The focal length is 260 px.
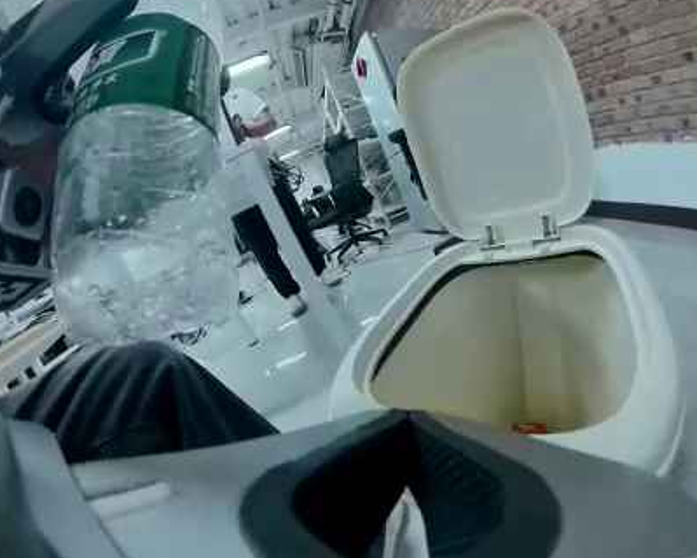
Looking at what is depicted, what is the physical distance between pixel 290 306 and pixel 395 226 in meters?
1.637

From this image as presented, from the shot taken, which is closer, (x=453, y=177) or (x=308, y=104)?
(x=453, y=177)

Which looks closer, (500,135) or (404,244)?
(500,135)

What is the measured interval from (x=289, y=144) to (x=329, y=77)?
2.575 m

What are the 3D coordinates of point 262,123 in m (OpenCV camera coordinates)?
(-0.500, -0.844, 1.348)

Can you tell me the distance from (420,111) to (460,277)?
200 mm

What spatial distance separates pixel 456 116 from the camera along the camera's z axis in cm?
24.6

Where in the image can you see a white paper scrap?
(402,536)

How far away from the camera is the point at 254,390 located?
1.111 meters

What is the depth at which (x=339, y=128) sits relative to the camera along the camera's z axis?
3154 millimetres

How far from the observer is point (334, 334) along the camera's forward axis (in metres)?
0.891

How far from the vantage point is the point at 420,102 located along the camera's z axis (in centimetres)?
26.0

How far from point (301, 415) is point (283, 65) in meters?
4.456

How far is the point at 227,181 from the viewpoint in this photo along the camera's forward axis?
709mm

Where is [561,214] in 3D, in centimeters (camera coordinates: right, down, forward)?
(21.5, -6.9, 20.9)

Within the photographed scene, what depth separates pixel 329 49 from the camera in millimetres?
2956

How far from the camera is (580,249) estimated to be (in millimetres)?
190

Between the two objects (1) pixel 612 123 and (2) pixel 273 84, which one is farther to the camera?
(2) pixel 273 84
